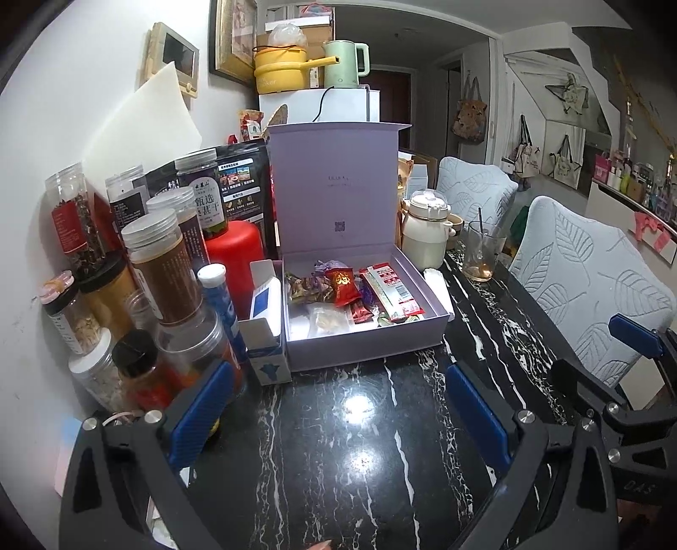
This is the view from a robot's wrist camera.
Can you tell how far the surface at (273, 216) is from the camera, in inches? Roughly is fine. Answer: 18 inches
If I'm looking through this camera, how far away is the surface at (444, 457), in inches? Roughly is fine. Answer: 9 inches
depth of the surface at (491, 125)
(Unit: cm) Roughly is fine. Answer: 145 centimetres
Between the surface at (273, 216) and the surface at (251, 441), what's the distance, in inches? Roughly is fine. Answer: 14 inches
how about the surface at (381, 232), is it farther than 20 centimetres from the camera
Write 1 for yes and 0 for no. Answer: 1
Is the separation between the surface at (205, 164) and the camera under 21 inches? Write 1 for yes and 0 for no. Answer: 1
